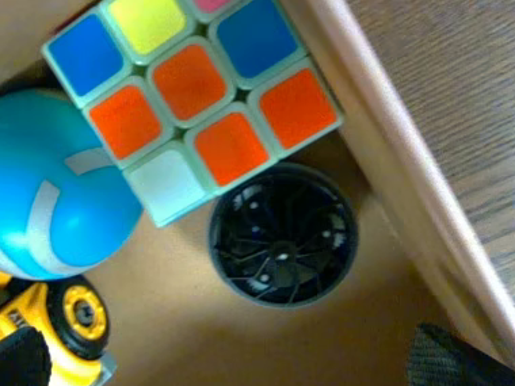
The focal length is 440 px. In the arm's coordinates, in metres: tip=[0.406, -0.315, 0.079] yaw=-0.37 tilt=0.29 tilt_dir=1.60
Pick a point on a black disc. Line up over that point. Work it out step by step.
Black disc: pixel (282, 226)
Where the gripper would land: (249, 260)
Offset right in the image ≈ 0.010 m
Offset up in the image ≈ 0.013 m
Image right, in the arm's axes = (cos(yaw), sin(yaw)) = (cos(-0.37), sin(-0.37)) = (0.932, -0.362)
Image up, in the arm's axes = (-sin(yaw), cos(yaw)) = (0.362, 0.932)
Move = offset right × image right + offset up × image up = 0.010 × (0.932, -0.362) + 0.013 × (0.362, 0.932) = (0.014, 0.008) m
Target = tip + move = (0.406, -0.315) + (0.014, 0.008) = (0.420, -0.307) m
Distance to move = √(0.014² + 0.008²) = 0.016 m
Lined up already (within 0.02 m)? 0.016 < 0.02, so yes
